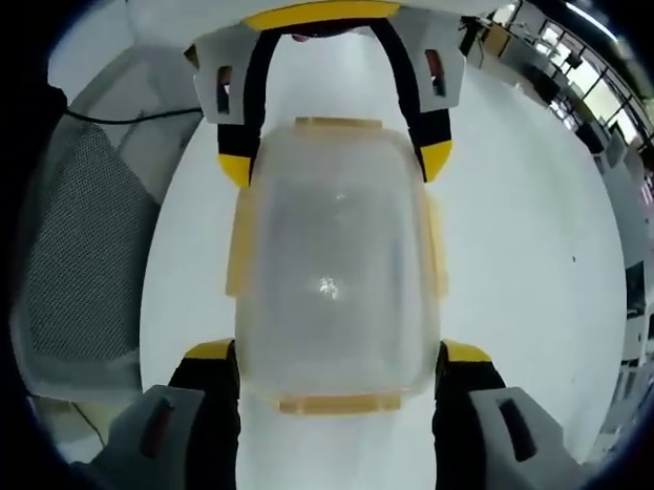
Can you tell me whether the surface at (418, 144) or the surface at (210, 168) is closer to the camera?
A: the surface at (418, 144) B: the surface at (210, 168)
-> A
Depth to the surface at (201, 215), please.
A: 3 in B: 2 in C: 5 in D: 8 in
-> D
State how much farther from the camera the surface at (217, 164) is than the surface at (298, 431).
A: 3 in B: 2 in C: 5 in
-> A
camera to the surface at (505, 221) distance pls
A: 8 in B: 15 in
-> A
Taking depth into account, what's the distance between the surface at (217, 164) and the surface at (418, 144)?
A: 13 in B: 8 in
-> B
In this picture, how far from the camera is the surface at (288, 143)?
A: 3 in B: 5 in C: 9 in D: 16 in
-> B
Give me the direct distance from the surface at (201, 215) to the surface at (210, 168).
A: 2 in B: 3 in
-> A
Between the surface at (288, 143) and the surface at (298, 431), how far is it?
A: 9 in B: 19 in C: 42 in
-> A
